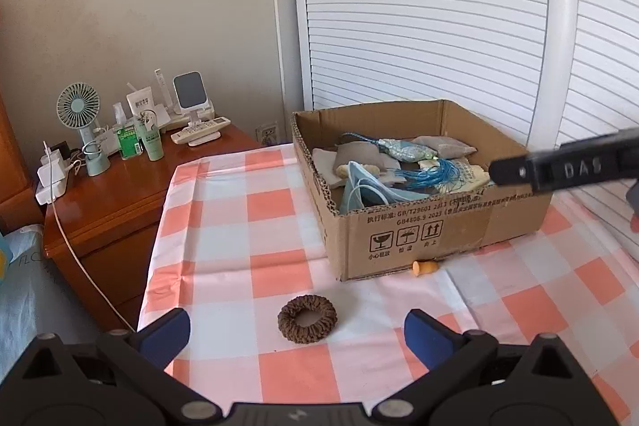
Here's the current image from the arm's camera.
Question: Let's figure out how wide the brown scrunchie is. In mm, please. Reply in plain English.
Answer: To fit around the brown scrunchie, the fingers should spread 46 mm.

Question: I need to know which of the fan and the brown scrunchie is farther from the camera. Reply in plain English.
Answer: From the camera's viewpoint, the farther of the fan and the brown scrunchie is the fan.

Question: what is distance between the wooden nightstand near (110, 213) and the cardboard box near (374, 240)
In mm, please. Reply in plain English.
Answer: The distance separating the wooden nightstand near (110, 213) and the cardboard box near (374, 240) is roughly 464 mm.

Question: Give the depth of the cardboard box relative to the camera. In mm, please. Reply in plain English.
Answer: The camera sees the cardboard box at a depth of 267 mm.

